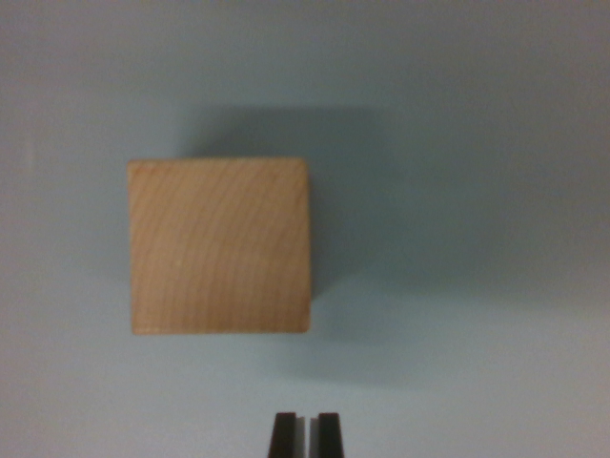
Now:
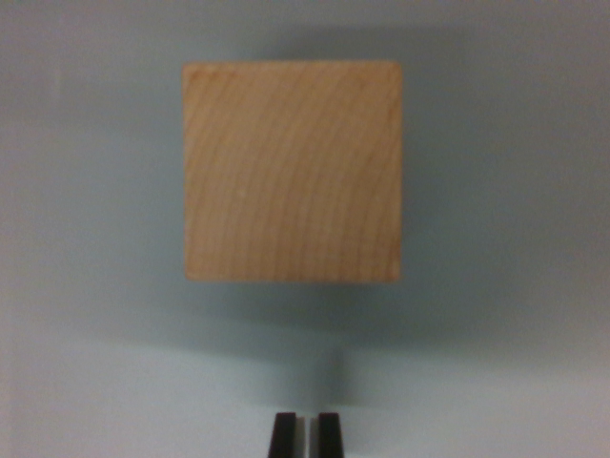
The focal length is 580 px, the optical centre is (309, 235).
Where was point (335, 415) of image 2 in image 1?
on the gripper
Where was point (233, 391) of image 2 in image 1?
[185, 417]
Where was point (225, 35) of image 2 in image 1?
[171, 115]
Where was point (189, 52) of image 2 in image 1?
[140, 130]
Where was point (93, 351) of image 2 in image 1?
[64, 386]
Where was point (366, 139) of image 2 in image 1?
[278, 220]
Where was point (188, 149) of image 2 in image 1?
[134, 230]
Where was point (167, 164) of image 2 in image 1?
[124, 224]
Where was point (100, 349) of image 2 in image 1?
[70, 384]
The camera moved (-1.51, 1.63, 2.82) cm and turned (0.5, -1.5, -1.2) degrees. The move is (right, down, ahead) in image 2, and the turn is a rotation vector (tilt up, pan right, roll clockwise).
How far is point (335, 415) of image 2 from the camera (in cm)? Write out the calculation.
Same point in image 1: it moves with the camera, so can't triangulate
Depth by eye ~ 14.6 cm
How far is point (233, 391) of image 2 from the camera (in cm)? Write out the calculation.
Same point in image 1: (185, 417)
Lens distortion: small
With the camera's turn undone = (185, 417) rotated by (-0.5, 1.5, 1.2) degrees = (197, 419)
Disparity in x = 197 - 233 = -36 px
Pixels from centre = 197 - 309 = -112 px
Depth = (focal length * move right - pixels from centre * move ahead) / disparity = (580 * (-1.51) - (-112) * 2.82) / (-36) = (-875.8 - (-315.84)) / (-36) = -559.96 / (-36) = 15.6 cm
